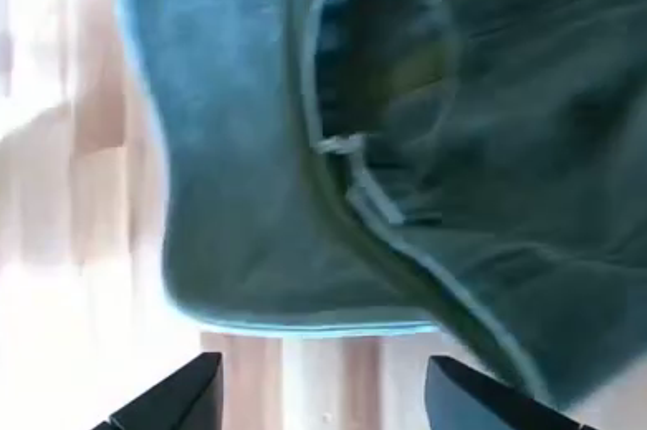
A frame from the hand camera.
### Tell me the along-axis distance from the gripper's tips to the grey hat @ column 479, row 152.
Approx. 7.2 cm

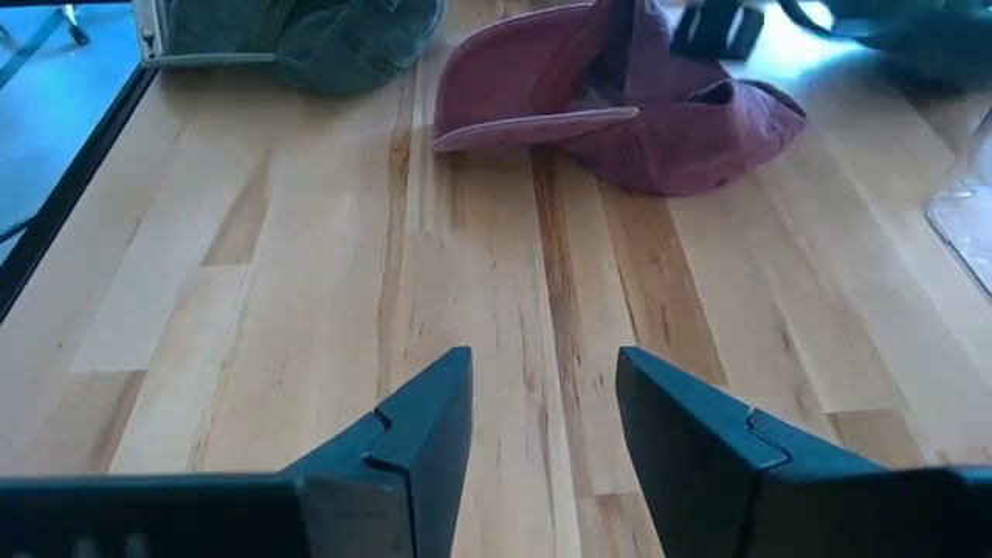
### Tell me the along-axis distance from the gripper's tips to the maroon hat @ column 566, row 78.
Approx. 34.4 cm

